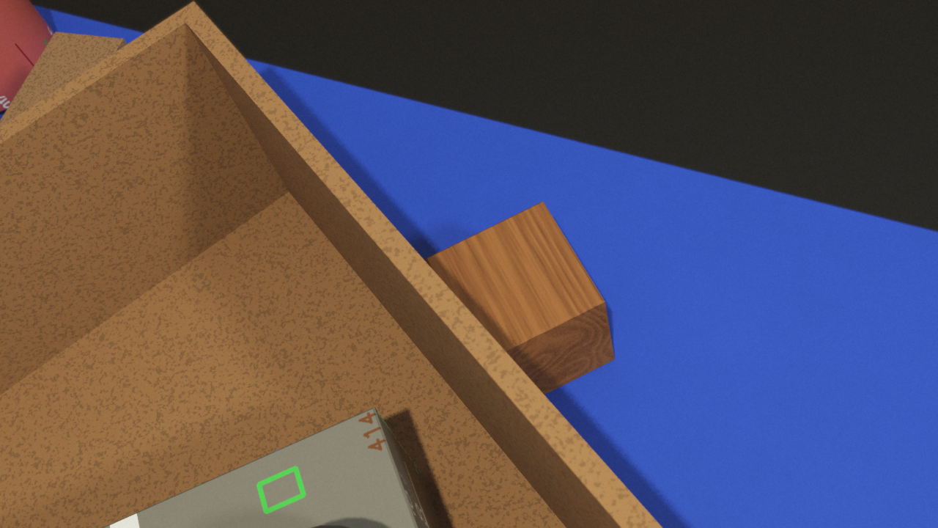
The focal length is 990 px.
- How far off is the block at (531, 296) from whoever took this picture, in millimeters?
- 374 mm
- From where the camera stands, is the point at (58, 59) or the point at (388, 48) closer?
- The point at (58, 59)
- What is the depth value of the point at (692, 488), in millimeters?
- 379 mm
